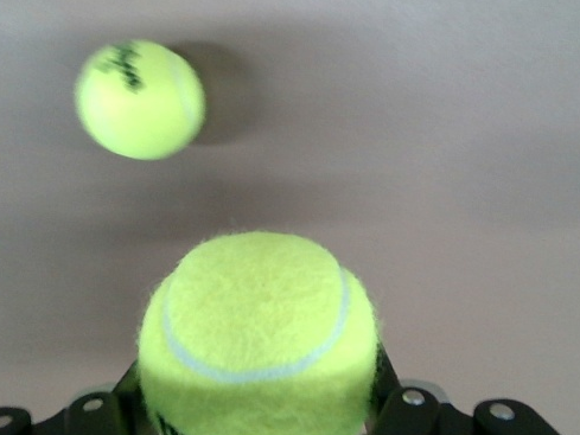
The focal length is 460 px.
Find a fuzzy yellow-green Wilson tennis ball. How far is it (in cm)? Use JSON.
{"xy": [257, 353], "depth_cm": 11.4}
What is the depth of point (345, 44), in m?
0.285
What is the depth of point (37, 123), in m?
0.311
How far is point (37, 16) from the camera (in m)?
0.287
